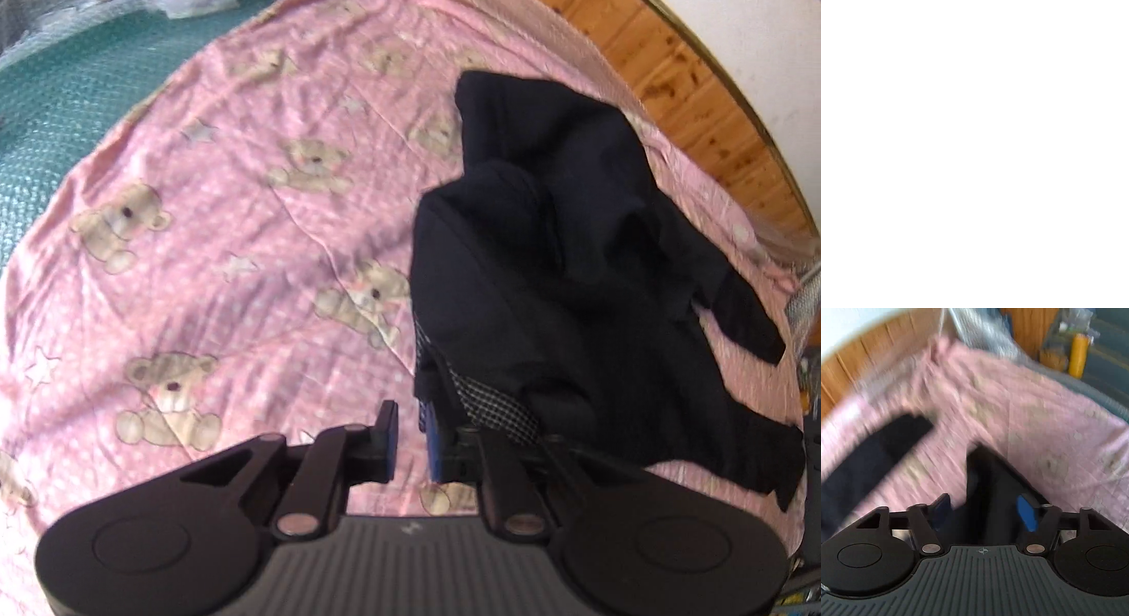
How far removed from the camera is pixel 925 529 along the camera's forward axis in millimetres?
72

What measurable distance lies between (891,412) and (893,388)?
11.5cm

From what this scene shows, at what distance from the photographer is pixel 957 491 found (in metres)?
0.28

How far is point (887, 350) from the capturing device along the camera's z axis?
1.505ft

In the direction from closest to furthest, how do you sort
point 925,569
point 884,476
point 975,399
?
1. point 925,569
2. point 884,476
3. point 975,399

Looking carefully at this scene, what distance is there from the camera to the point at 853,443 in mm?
418

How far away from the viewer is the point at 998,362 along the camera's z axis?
51.3cm

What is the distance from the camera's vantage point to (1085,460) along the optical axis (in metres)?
0.26

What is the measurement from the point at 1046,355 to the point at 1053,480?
1.12 m

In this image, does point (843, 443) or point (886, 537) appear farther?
point (843, 443)

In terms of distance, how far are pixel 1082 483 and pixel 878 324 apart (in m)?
0.71

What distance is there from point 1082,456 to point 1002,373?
33.6cm

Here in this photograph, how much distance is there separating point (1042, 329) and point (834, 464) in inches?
54.91

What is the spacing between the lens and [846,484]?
33.4cm

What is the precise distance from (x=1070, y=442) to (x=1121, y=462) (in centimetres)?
11.0

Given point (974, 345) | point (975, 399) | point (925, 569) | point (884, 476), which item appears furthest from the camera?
point (974, 345)

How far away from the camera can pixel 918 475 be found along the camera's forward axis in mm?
318

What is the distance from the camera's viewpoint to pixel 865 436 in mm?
420

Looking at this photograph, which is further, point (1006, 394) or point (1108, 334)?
point (1108, 334)

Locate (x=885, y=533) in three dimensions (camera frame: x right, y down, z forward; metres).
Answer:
(-0.039, 0.031, 0.064)

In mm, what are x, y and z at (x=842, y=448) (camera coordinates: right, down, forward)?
(-398, -35, 419)

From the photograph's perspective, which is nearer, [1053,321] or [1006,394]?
[1006,394]

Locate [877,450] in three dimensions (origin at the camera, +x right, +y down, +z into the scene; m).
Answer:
(-0.234, -0.026, 0.377)
